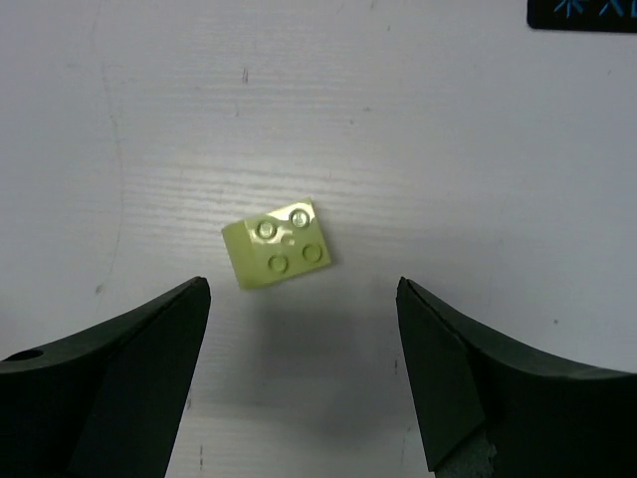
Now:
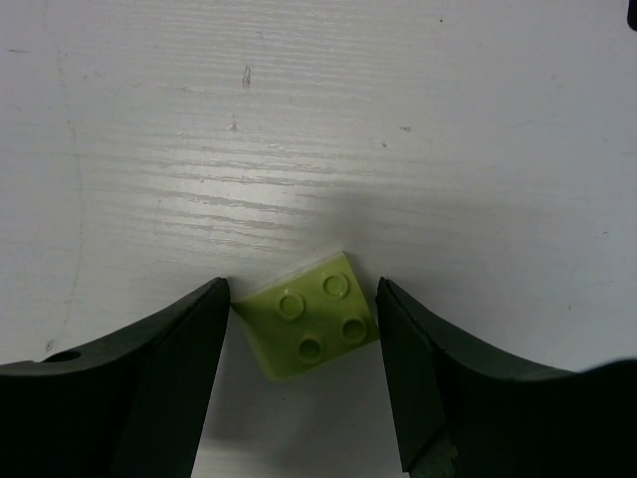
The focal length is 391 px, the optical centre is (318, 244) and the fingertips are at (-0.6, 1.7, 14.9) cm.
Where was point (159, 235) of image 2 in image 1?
[182, 199]
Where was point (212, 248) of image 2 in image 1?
[224, 207]
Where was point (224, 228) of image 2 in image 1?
[231, 191]
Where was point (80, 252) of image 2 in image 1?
[121, 215]
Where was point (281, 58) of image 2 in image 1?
[271, 61]
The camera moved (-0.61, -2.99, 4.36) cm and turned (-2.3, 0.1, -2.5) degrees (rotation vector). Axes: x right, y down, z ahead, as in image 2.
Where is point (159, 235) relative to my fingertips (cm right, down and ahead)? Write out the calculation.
In image 1: (182, 199)
Lens distortion: small
Without the rotation = (182, 199) rotated by (2.3, -0.1, 2.5) degrees = (183, 177)
Shift in y = 177 - 235 = -58 px
Pixels from centre = 177 - 244 = -67 px
Depth = (focal length * move down - pixels from centre * move ahead) / shift = (391 * (-2.99) - (-67) * 4.36) / (-58) = (-1169.09 - (-292.12)) / (-58) = -876.97 / (-58) = 15.1 cm
Right of the camera = (x - centre x) * depth / focal length = (159 - 318) * 15.1 / 391 = -6.1 cm
Down from the camera = (y - centre y) * depth / focal length = (235 - 244) * 15.1 / 391 = -0.3 cm
From the fingertips = (right, down, depth) - fingertips = (-6.1, -0.3, 15.1) - (-0.6, 1.7, 14.9) = (-5.5, -2.0, 0.2) cm
Between the fingers? no
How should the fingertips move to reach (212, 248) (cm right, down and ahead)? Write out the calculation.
In image 1: (224, 207)
Lens distortion: small
Without the rotation = (224, 207) rotated by (2.3, -0.1, 2.5) degrees = (225, 187)
Shift in y = 187 - 248 = -61 px
Pixels from centre = 187 - 244 = -57 px
Depth = (focal length * move down - pixels from centre * move ahead) / shift = (391 * (-2.99) - (-57) * 4.36) / (-61) = (-1169.09 - (-248.52)) / (-61) = -920.57 / (-61) = 15.1 cm
Right of the camera = (x - centre x) * depth / focal length = (212 - 318) * 15.1 / 391 = -4.1 cm
Down from the camera = (y - centre y) * depth / focal length = (248 - 244) * 15.1 / 391 = 0.2 cm
From the fingertips = (right, down, depth) - fingertips = (-4.1, 0.2, 15.1) - (-0.6, 1.7, 14.9) = (-3.5, -1.5, 0.2) cm
Between the fingers? maybe
